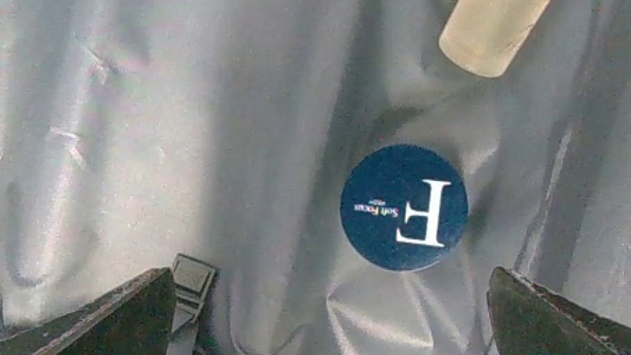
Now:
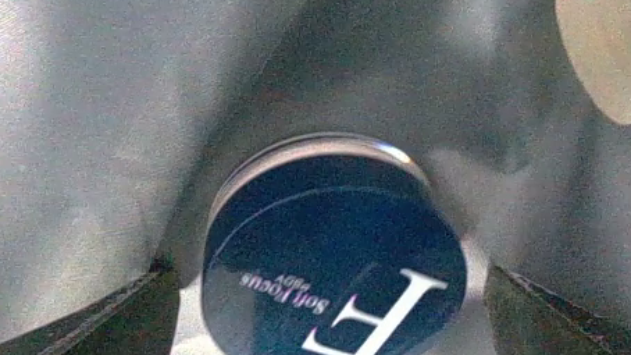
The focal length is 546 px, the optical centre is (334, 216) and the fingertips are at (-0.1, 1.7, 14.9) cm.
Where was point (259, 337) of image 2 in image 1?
[375, 241]
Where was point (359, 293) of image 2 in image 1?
[409, 199]
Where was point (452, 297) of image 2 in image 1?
[459, 190]
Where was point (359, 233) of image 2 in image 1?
[398, 169]
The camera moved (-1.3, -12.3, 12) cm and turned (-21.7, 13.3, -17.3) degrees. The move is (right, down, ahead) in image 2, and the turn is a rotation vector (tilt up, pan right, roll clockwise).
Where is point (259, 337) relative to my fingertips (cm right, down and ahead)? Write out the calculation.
In image 1: (375, 241)
Lens distortion: small
Corrected for the turn = (375, 241) rotated by (21.7, -13.3, 17.3) degrees = (270, 21)
Parallax in y = 21 - 337 = -316 px
Pixels from centre = 21 - 216 = -195 px
Depth = (focal length * move down - pixels from centre * move ahead) / parallax = (546 * (-12.3) - (-195) * 12) / (-316) = (-6715.8 - (-2340)) / (-316) = -4375.8 / (-316) = 13.8 cm
Right of the camera = (x - centre x) * depth / focal length = (259 - 334) * 13.8 / 546 = -1.9 cm
Down from the camera = (y - centre y) * depth / focal length = (337 - 216) * 13.8 / 546 = 3.1 cm
Offset = (right, down, depth) - fingertips = (-1.9, 3.1, 13.8) - (-0.1, 1.7, 14.9) = (-1.8, 1.4, -1.1) cm
Would closing now pinch that exact spot? yes
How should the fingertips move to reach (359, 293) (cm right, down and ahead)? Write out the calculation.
In image 1: (409, 199)
Lens distortion: small
Corrected for the turn = (409, 199) rotated by (21.7, -13.3, 17.3) degrees = (318, -12)
Parallax in y = -12 - 293 = -305 px
Pixels from centre = -12 - 216 = -228 px
Depth = (focal length * move down - pixels from centre * move ahead) / parallax = (546 * (-12.3) - (-228) * 12) / (-305) = (-6715.8 - (-2736)) / (-305) = -3979.8 / (-305) = 13.0 cm
Right of the camera = (x - centre x) * depth / focal length = (359 - 334) * 13.0 / 546 = 0.6 cm
Down from the camera = (y - centre y) * depth / focal length = (293 - 216) * 13.0 / 546 = 1.8 cm
Offset = (right, down, depth) - fingertips = (0.6, 1.8, 13.0) - (-0.1, 1.7, 14.9) = (0.7, 0.1, -1.9) cm
Would closing now pinch that exact spot? maybe
